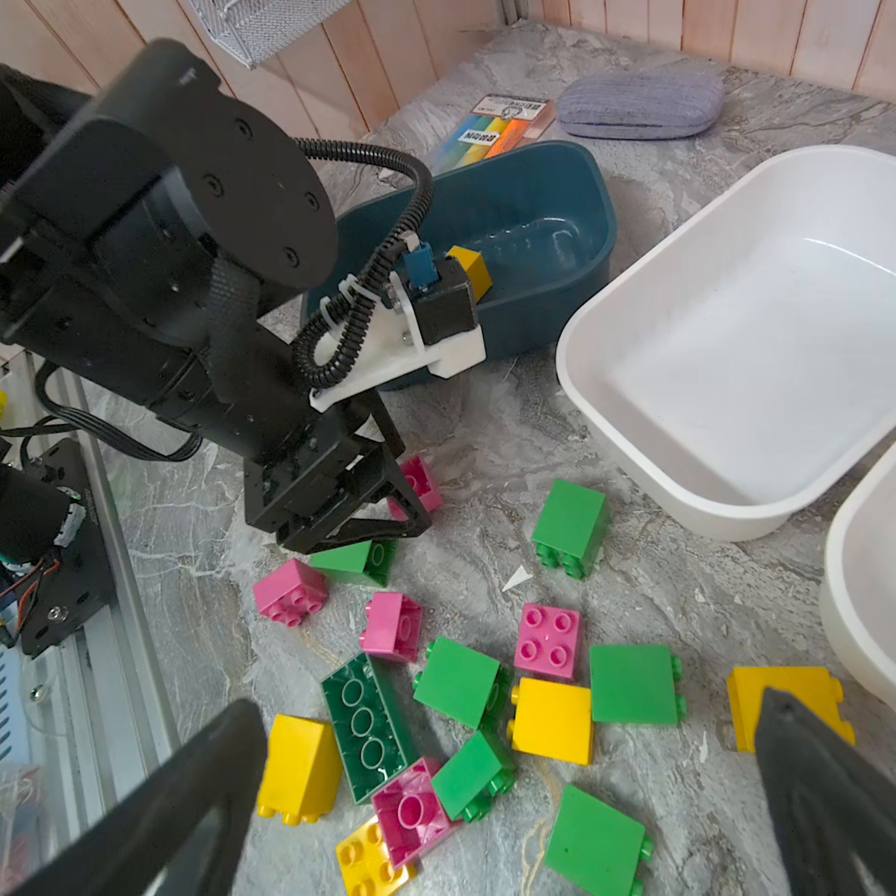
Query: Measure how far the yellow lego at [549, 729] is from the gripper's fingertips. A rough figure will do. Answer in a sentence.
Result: The distance from the fingertips to the yellow lego at [549, 729] is 0.18 m.
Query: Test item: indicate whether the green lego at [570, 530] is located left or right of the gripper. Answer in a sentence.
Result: Aligning the TCP with the green lego at [570, 530] requires a shift to the right.
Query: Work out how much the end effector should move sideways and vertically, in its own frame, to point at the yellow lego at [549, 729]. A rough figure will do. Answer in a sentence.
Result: The in-plane displacement from the gripper axis to the yellow lego at [549, 729] amounts to 0.03 m to the right and 0.14 m down.
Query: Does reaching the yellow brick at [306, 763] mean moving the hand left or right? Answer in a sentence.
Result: For alignment with the yellow brick at [306, 763], the direction of travel is left.
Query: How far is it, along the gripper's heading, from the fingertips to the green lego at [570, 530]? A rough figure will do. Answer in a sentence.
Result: Looking down the gripper's axis, the fingertips are behind the green lego at [570, 530] by 0.17 m.
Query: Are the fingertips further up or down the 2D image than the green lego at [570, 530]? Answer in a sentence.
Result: The fingertips are further down in the 2D image.
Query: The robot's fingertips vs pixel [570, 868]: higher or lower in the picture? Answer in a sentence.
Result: The robot's fingertips are higher in the picture.
